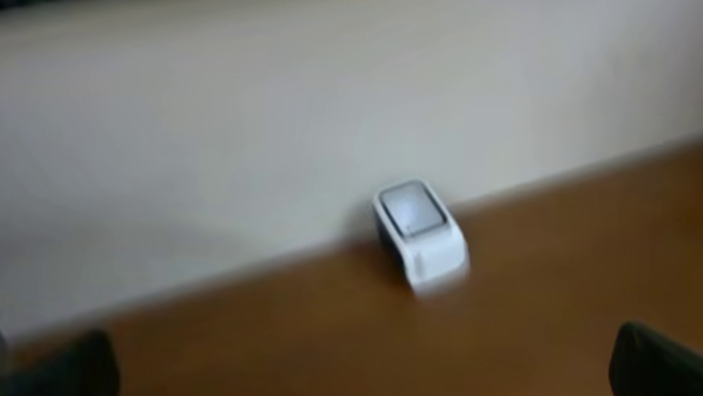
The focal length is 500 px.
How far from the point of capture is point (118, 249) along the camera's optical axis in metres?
0.667

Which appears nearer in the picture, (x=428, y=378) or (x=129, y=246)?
(x=428, y=378)

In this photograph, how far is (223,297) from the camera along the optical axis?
0.693 meters

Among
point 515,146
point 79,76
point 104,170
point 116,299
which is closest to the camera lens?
point 79,76

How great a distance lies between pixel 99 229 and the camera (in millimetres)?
644

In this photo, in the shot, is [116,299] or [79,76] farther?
[116,299]

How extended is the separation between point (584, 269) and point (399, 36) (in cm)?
38.9

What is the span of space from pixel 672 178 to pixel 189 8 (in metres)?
0.764

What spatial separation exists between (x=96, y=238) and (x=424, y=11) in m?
0.505

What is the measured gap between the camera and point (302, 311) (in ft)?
2.146

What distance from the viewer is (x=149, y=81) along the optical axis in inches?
22.36

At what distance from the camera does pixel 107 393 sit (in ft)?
0.314

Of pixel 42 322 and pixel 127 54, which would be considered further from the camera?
pixel 42 322

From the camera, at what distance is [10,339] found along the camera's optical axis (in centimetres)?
68.2

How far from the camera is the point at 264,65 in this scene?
59.5 centimetres

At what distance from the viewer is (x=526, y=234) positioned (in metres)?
0.727

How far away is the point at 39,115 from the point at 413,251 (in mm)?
456

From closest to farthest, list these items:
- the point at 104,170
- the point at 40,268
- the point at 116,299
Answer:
the point at 104,170
the point at 40,268
the point at 116,299

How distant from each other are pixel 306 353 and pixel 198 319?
0.533 ft

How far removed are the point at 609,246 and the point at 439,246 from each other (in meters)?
0.248

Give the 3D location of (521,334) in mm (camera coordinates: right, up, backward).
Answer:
(197, -158, -583)

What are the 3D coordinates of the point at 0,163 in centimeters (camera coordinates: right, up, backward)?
(-39.2, 3.9, -56.8)

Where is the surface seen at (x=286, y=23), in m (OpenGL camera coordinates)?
(-0.075, 0.202, -0.577)
